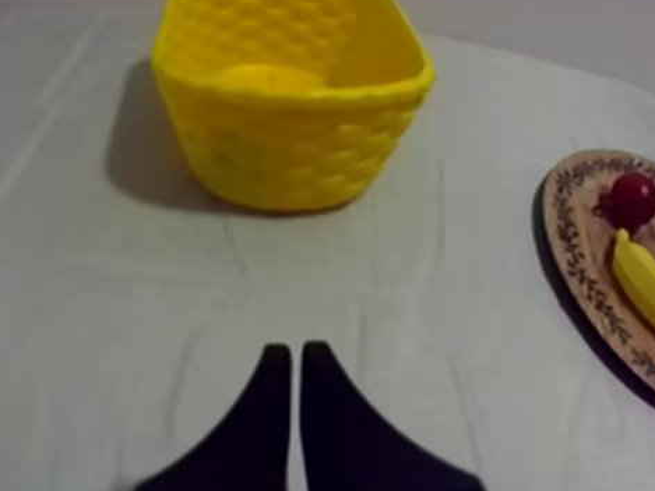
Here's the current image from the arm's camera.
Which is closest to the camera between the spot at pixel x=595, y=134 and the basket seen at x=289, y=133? The basket seen at x=289, y=133.
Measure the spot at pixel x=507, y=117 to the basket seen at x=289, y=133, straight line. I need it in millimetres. 331 mm.
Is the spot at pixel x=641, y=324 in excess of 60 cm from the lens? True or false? False.
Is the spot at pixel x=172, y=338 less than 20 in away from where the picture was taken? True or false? True.
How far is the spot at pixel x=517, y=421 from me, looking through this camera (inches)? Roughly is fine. 12 in.
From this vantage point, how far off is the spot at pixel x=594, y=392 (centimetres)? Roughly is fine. 33 cm.
